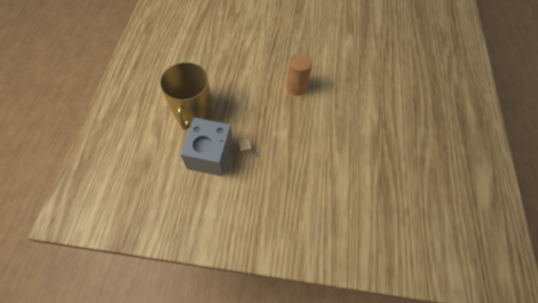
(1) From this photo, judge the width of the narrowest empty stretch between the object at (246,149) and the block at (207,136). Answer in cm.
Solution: 1.6
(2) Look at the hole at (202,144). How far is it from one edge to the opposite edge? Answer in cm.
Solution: 3.9
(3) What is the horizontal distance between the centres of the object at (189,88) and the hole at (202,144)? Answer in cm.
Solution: 12.9
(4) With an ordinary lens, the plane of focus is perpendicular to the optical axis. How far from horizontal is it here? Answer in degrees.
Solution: 28
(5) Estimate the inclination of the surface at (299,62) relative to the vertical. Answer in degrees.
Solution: 90
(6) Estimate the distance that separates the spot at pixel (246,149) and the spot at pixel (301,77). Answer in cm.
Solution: 20.1
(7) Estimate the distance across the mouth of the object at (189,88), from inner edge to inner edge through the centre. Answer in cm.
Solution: 9.3
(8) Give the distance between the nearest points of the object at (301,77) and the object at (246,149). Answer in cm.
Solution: 16.8
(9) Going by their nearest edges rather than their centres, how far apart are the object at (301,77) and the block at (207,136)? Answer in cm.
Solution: 18.6
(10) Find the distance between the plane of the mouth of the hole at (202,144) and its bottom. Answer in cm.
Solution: 1.5
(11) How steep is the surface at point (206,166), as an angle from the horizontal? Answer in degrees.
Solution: 90
